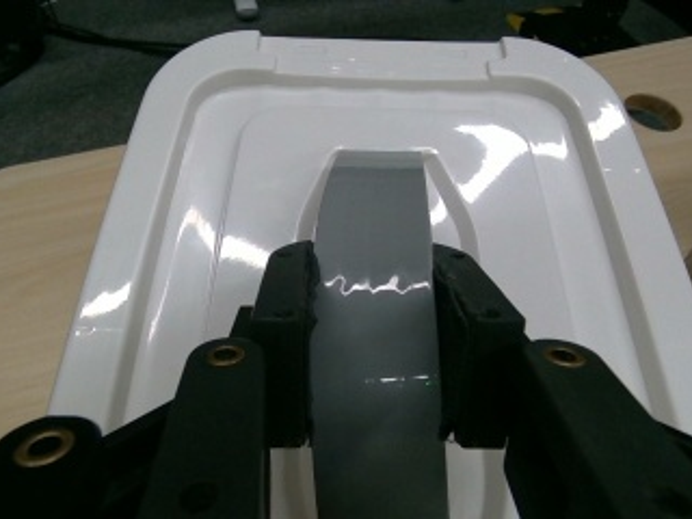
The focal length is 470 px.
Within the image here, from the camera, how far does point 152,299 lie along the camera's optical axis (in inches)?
6.46

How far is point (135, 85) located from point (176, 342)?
1383 millimetres

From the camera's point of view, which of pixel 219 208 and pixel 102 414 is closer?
pixel 102 414

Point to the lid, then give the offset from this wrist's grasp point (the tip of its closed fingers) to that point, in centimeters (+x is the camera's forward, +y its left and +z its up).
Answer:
(565,206), offset (7.9, -8.3, 2.9)

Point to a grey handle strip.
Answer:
[379,206]

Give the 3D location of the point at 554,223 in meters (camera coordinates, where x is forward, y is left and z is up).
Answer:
(0.188, -0.082, 0.014)

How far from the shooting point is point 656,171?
0.383 metres

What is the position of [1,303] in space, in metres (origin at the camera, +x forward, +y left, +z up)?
(0.277, 0.211, -0.027)

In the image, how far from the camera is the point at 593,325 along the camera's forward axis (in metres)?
0.170

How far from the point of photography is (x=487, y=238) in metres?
0.183

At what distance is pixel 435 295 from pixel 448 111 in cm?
14.1

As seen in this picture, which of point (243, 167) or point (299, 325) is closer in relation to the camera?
point (299, 325)

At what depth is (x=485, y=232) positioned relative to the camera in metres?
0.184

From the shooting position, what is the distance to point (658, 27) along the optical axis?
1.576 m

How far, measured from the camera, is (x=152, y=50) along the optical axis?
1.403 m

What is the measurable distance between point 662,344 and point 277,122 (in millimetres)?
167

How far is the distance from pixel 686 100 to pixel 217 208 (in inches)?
18.01

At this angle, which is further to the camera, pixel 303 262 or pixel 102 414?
pixel 102 414

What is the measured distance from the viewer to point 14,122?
1.206m
